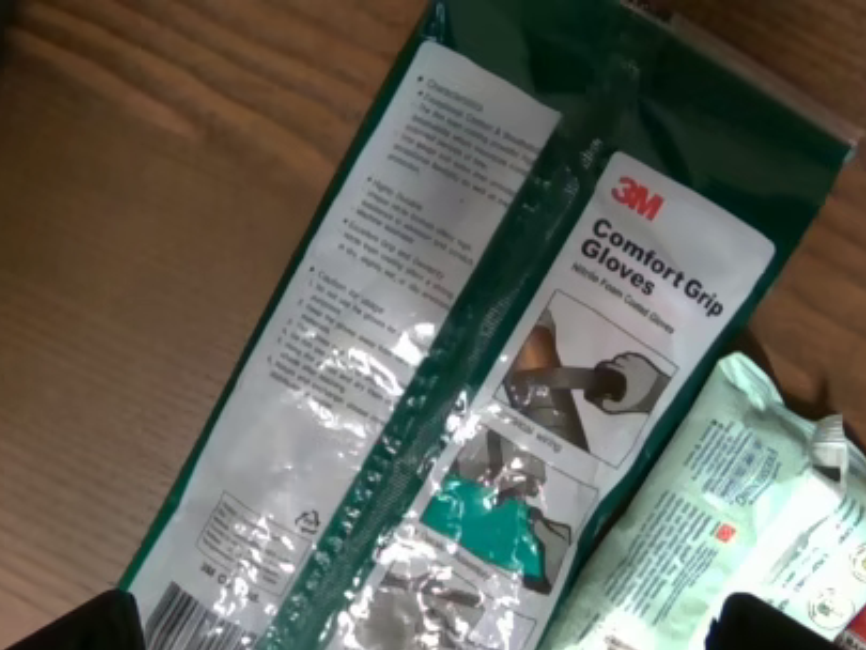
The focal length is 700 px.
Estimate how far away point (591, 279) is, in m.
0.212
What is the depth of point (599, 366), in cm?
21.5
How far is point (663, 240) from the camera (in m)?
0.213
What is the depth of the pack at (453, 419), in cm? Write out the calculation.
Physical size ~ 12.7 cm
Edge pixels: (271, 304), (606, 516)
Size in pixels = sqrt((606 - 271)**2 + (516 - 304)**2) = 396 px
Distance from the camera = focal length * physical size / size in pixels = 700 * 12.7 / 396 = 22.4 cm
